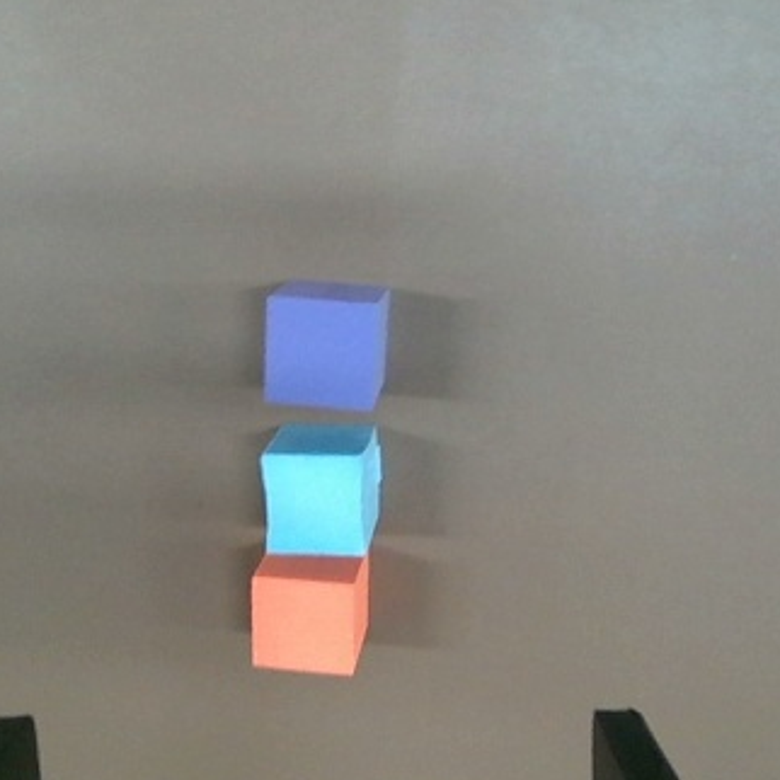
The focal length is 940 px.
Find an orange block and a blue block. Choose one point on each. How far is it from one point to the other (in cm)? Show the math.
Orange block: at (306, 599), depth ≈ 55.4 cm
Blue block: at (320, 468), depth ≈ 54.6 cm
Offset in the image plane ≈ 7.9 cm
Depth offset = 55.4 - 54.6 = 0.8 cm
Straight-line distance = √(offset in the image plane² + depth offset²) = √(7.9² + 0.8²) = 7.9 cm
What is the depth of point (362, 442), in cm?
56.4
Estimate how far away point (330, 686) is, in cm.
64.6
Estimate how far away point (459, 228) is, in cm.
54.9
